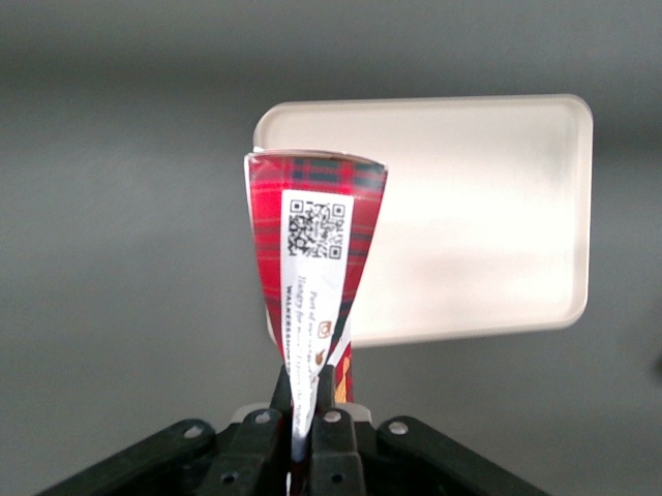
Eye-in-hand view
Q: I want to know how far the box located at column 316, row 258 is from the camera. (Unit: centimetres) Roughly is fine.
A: I'd say 11 centimetres.
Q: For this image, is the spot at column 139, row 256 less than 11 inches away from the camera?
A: Nope.
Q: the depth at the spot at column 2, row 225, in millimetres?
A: Somewhere near 416 millimetres.
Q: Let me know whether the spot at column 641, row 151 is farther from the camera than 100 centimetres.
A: Nope.
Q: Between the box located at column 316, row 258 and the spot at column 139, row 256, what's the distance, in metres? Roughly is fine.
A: It comes to 0.39 metres.
